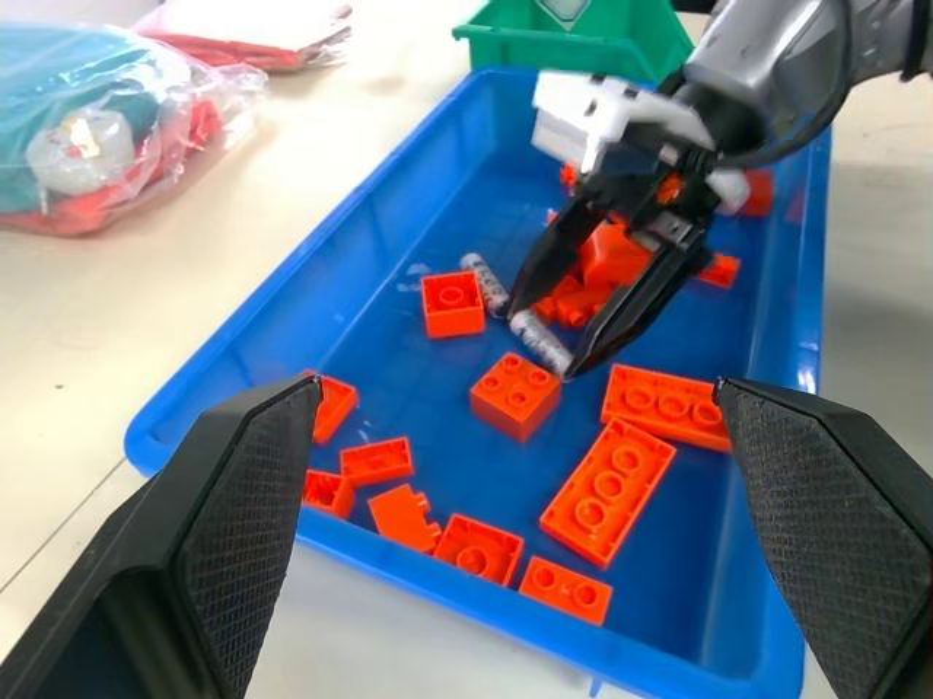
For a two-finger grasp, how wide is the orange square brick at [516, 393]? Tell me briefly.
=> Best guess: 3.3 centimeters.
